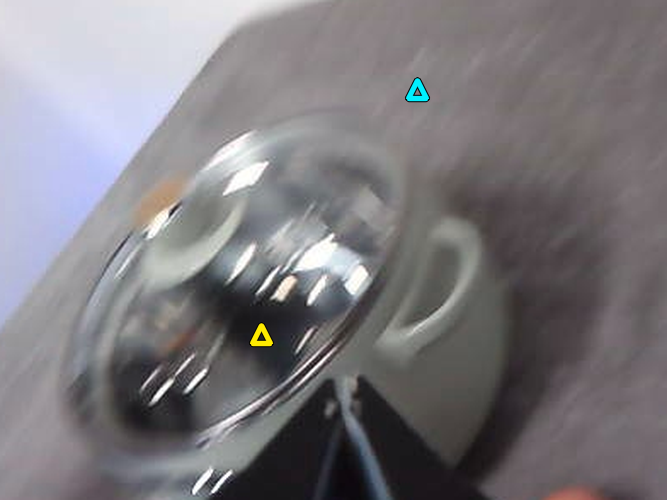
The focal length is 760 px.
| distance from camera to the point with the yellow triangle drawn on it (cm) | 50 |
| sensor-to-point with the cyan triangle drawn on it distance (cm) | 71 |
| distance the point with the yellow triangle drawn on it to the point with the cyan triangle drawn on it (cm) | 32 |
